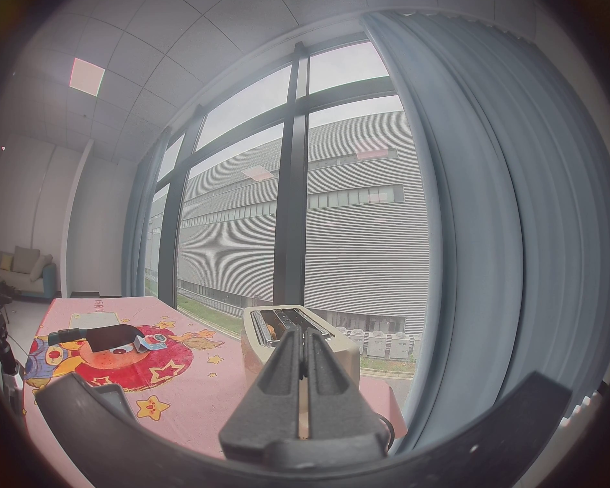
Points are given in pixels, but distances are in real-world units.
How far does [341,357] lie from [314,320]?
0.109m

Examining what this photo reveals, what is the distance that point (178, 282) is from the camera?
1.370 metres

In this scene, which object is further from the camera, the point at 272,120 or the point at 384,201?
the point at 272,120

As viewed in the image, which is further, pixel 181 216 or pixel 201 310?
pixel 181 216

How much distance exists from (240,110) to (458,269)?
190.5cm

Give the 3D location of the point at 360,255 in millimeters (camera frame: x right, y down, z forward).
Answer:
(219, 46, 642)

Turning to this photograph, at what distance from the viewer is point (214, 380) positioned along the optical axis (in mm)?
256

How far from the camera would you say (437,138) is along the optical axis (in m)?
0.345

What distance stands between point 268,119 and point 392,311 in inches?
53.87

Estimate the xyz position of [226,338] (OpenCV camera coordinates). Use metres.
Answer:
(-0.243, 0.294, 0.447)

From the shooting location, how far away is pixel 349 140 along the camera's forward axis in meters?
0.747

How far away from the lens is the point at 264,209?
938 mm

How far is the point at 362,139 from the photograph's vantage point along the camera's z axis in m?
0.711

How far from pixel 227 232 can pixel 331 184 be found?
2.460 ft

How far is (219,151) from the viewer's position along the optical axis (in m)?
1.292

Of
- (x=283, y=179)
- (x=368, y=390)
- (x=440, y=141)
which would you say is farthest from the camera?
(x=283, y=179)

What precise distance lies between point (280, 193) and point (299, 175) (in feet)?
0.460

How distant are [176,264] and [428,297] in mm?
1913

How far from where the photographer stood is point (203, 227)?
1.229m

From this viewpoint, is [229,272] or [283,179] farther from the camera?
[229,272]

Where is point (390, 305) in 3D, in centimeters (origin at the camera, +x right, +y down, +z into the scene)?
(31.9, 23.0, 56.6)

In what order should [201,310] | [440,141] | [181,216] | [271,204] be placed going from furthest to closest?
1. [181,216]
2. [201,310]
3. [271,204]
4. [440,141]

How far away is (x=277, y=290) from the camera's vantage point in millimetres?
722
